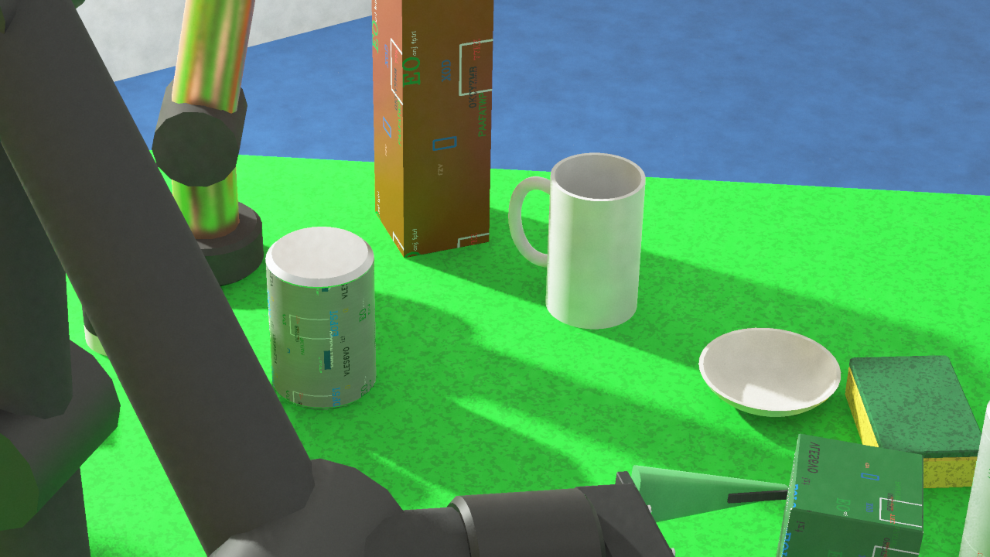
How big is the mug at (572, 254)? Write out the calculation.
Actual size ≈ 12.6 cm
Opposite edges: (568, 324), (579, 154)
Apparent size = √((579 - 568)² + (324 - 154)²) = 170 px
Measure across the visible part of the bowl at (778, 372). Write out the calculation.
Actual size ≈ 9.8 cm
Opposite edges: (701, 372), (840, 372)
Apparent size = 840 - 701 = 139 px
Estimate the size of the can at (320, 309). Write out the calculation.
Actual size ≈ 12.7 cm
Opposite edges: (319, 226), (323, 409)
Apparent size = √((323 - 319)² + (409 - 226)²) = 183 px
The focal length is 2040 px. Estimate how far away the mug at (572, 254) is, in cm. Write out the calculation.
Depth = focal length × actual size / apparent size = 2040 × 12.6 / 170 = 151.2 cm
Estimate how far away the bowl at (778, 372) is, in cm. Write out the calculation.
Depth = focal length × actual size / apparent size = 2040 × 9.8 / 139 = 143.8 cm
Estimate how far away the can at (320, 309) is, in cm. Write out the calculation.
Depth = focal length × actual size / apparent size = 2040 × 12.7 / 183 = 141.6 cm
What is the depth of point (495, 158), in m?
3.619
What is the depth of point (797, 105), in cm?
380.5
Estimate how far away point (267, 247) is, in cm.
160.4
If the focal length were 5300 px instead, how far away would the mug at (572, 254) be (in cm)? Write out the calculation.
Depth = focal length × actual size / apparent size = 5300 × 12.6 / 170 = 392.8 cm
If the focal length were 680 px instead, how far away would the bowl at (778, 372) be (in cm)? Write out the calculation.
Depth = focal length × actual size / apparent size = 680 × 9.8 / 139 = 47.9 cm
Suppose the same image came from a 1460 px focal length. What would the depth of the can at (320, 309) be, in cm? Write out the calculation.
Depth = focal length × actual size / apparent size = 1460 × 12.7 / 183 = 101.3 cm
